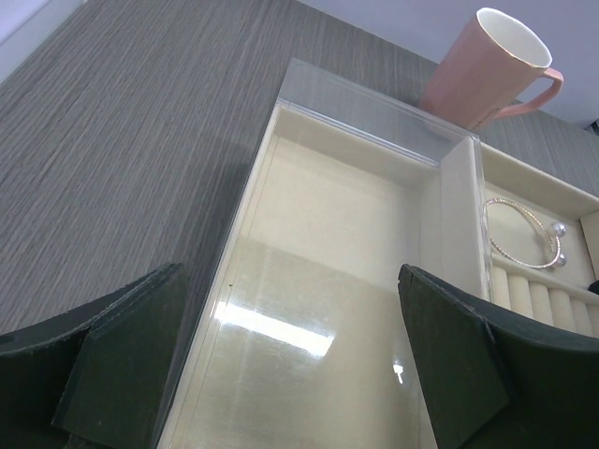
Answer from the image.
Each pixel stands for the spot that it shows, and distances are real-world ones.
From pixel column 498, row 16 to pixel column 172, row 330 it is 40.7 cm.
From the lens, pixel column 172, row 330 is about 13.3 cm away.
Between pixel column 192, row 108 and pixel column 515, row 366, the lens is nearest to pixel column 515, row 366.
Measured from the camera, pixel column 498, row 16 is 35.4 cm away.
